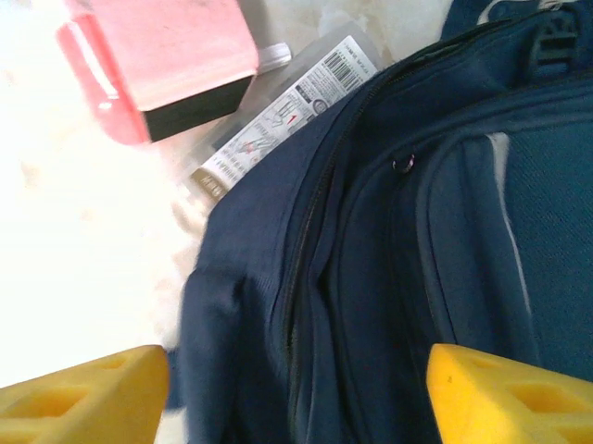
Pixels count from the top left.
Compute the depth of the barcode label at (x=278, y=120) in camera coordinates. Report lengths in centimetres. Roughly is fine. 17 centimetres.
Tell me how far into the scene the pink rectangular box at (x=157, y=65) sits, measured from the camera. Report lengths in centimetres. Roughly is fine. 12 centimetres.
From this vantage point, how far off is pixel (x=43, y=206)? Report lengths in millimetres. 160 millimetres.
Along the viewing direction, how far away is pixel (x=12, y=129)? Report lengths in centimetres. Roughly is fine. 16 centimetres.
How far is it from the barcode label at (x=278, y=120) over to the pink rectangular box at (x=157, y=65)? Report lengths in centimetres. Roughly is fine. 6 centimetres.
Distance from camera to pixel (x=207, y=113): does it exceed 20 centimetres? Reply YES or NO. NO.
